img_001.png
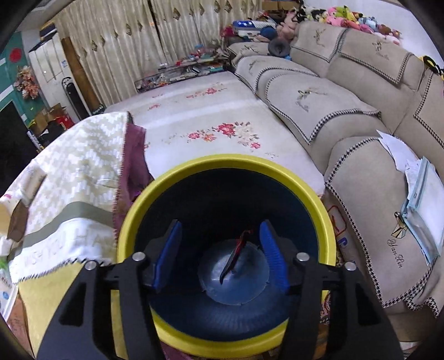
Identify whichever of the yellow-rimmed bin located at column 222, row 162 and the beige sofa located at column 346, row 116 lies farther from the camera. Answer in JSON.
{"result": "beige sofa"}
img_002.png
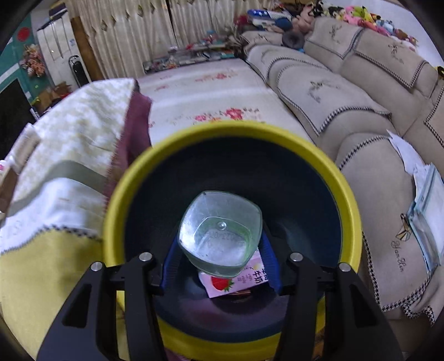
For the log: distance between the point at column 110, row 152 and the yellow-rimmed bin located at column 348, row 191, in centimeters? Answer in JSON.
{"result_cm": 25.9}
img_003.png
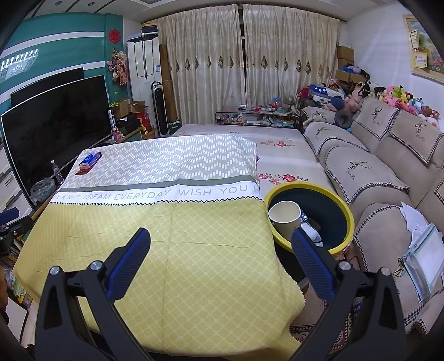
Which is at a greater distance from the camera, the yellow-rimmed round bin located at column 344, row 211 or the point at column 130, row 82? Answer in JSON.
{"result": "point at column 130, row 82"}
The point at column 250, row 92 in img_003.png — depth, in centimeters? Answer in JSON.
{"result_cm": 254.7}
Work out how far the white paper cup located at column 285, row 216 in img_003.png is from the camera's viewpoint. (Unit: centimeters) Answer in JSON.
{"result_cm": 35.4}
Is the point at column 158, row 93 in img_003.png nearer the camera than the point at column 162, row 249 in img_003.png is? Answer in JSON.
{"result": false}
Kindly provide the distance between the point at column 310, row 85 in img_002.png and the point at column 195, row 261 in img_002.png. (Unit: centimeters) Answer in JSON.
{"result_cm": 94.8}
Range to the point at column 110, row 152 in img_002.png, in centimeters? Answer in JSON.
{"result_cm": 17.3}
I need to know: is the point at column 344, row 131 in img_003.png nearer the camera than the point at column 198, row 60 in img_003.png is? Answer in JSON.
{"result": true}
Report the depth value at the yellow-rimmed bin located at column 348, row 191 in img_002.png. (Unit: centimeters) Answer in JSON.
{"result_cm": 12.6}
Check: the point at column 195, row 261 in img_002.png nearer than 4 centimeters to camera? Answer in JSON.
{"result": false}
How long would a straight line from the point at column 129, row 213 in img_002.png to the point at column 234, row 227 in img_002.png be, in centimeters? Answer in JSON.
{"result_cm": 11.1}
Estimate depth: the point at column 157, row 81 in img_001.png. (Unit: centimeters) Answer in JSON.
{"result_cm": 190.3}
